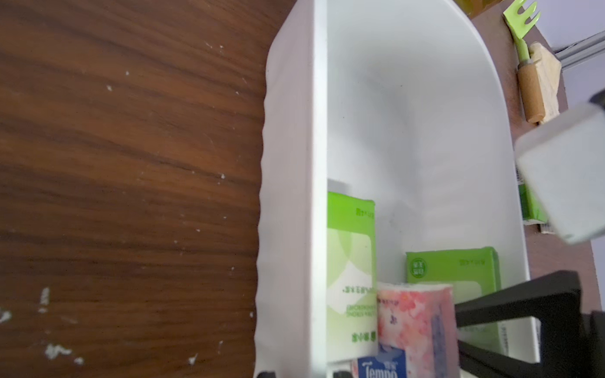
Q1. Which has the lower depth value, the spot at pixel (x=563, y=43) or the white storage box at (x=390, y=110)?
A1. white storage box at (x=390, y=110)

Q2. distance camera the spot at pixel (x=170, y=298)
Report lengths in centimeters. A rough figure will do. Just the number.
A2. 12

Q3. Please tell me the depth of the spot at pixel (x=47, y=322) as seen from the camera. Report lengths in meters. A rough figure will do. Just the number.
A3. 0.10

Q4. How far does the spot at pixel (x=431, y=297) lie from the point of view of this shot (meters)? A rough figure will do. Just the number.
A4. 0.13

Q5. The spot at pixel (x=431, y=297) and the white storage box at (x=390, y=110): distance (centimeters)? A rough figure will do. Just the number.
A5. 14

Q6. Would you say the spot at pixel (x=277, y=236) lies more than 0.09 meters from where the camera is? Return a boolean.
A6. True

